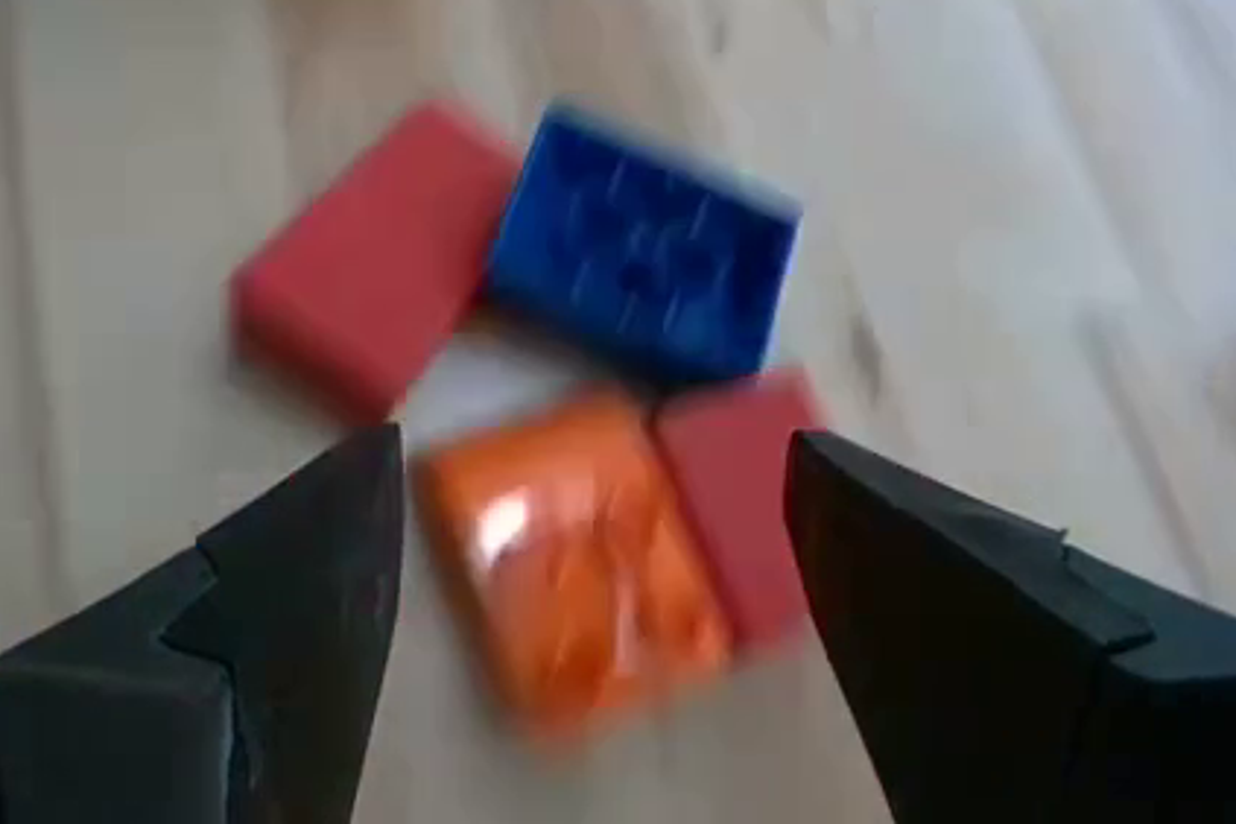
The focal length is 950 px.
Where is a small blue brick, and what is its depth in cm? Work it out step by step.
Location: (638, 255)
Endpoints: (511, 196), (772, 314)
Apparent span = sqrt((772 - 511)^2 + (314 - 196)^2) = 286 px
Real span: about 4.7 cm
Distance from the camera = focal length * real span / apparent span = 950 * 4.7 / 286 = 15.6 cm
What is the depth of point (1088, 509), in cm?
18.5
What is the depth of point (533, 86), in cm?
18.8
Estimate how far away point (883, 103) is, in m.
0.21
